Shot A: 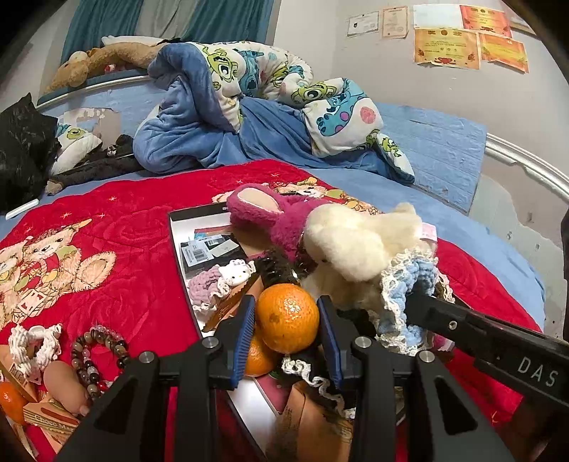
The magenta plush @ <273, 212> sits 23 centimeters from the camera.
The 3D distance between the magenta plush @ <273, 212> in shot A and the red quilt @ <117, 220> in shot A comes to 31 centimeters.
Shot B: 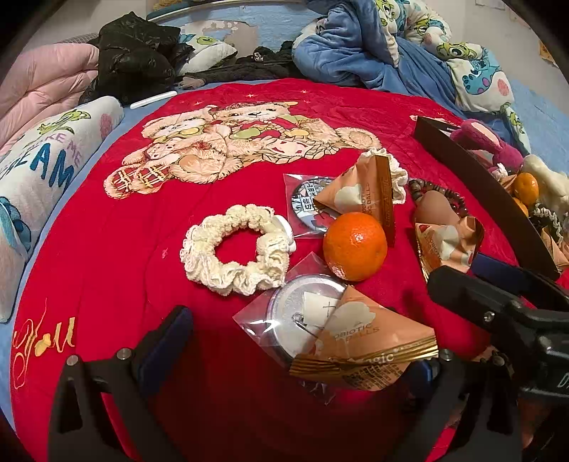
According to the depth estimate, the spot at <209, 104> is 34 centimeters from the camera.
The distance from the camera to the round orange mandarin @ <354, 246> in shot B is 10 centimeters.
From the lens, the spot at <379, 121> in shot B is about 33 centimeters away.
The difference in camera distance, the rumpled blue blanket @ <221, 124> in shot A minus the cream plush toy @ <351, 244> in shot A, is 57 centimeters.
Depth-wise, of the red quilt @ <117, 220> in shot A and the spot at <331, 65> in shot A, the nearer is the red quilt @ <117, 220> in shot A.
